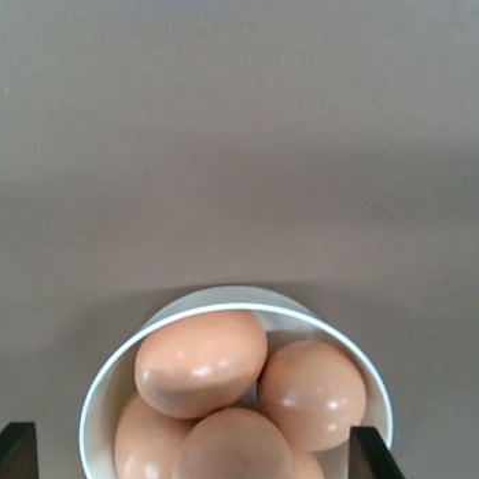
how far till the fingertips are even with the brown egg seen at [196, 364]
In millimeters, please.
35
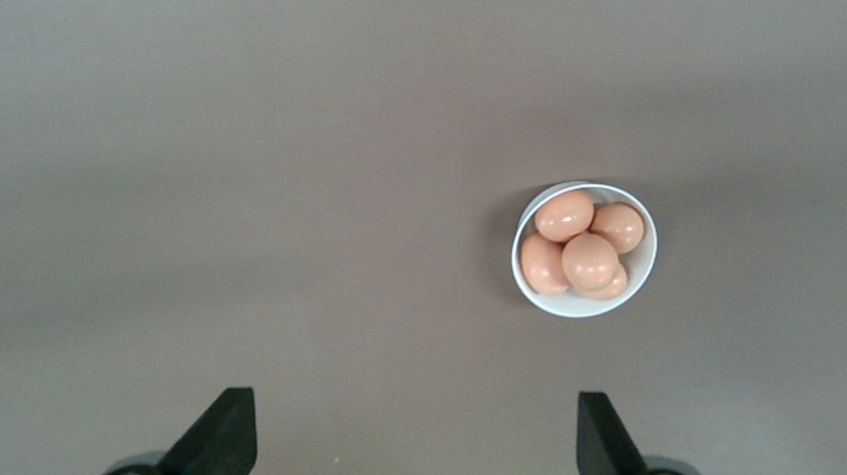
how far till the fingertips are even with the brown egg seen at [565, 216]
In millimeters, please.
277
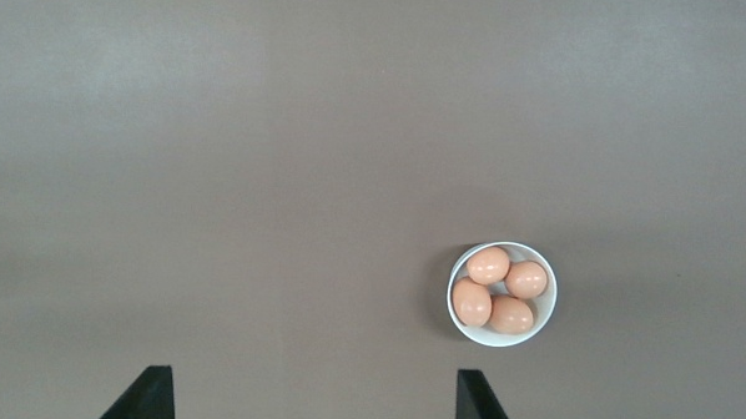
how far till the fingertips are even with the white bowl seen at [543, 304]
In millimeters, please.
360
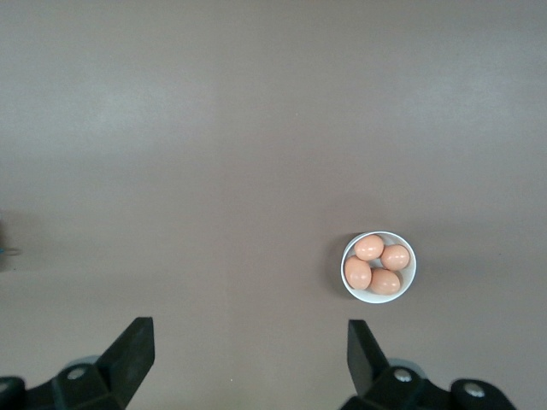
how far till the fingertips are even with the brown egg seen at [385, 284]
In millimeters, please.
341
